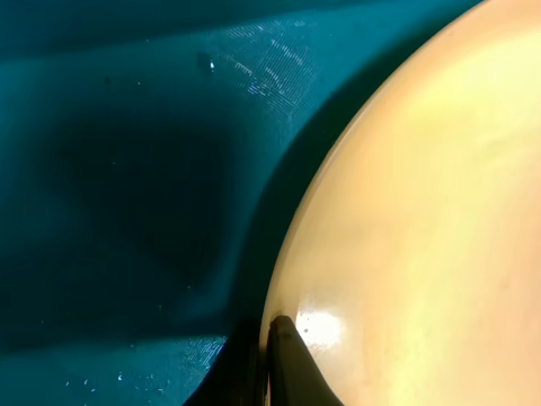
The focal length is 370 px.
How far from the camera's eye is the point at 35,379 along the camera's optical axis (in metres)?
0.094

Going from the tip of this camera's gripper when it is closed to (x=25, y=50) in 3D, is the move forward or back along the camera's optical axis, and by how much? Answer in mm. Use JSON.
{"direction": "back", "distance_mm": 18}

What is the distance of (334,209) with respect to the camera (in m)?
0.093

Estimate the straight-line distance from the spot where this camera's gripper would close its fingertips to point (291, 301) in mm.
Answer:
11

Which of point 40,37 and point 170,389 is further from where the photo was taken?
point 170,389

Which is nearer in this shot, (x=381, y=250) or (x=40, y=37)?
(x=40, y=37)

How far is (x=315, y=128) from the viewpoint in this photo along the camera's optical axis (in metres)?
0.092

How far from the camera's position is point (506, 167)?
3.92 inches

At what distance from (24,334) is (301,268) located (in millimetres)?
72

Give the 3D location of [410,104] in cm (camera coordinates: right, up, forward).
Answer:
(3.5, 2.4, 9.1)

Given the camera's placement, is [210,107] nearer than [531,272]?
Yes

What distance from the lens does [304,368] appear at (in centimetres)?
6.6

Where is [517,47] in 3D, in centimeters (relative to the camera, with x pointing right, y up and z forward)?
(6.3, 3.9, 9.3)

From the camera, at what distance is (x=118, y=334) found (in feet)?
0.314

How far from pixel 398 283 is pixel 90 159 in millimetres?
85

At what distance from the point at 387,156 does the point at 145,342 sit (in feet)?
0.263

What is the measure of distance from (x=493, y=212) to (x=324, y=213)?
0.049m

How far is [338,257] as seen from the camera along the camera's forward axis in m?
0.096

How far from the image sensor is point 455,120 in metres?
0.094

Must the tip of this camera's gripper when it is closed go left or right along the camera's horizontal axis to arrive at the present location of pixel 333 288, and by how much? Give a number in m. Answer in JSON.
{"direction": "right", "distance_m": 0.019}

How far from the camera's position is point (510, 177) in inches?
3.96

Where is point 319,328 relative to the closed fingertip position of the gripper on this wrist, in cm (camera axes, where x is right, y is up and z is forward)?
(1.6, 0.0, 0.3)

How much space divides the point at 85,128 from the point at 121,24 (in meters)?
0.024

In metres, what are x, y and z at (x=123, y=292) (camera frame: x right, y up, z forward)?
(-0.038, -0.023, 0.093)

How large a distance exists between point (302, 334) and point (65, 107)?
0.080 metres
